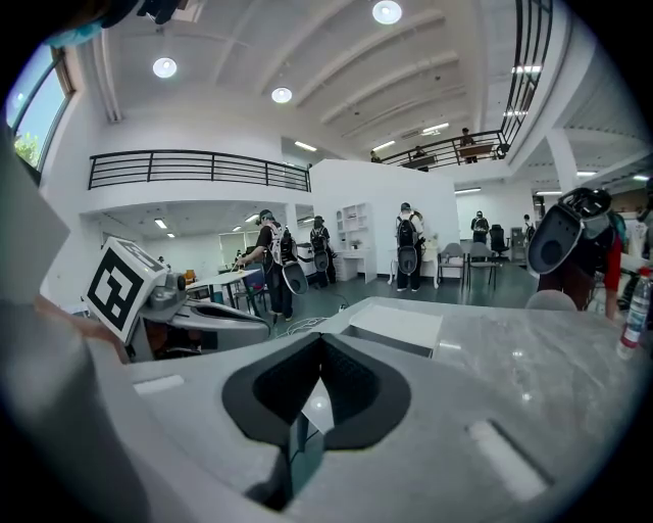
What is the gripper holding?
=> The gripper doesn't appear to be holding anything.
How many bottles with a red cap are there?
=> There is one bottle with a red cap.
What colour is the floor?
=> The floor is a dark grey-green.
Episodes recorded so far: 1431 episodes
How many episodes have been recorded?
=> 1431 episodes have been recorded so far.
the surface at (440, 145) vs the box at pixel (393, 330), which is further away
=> surface at (440, 145)
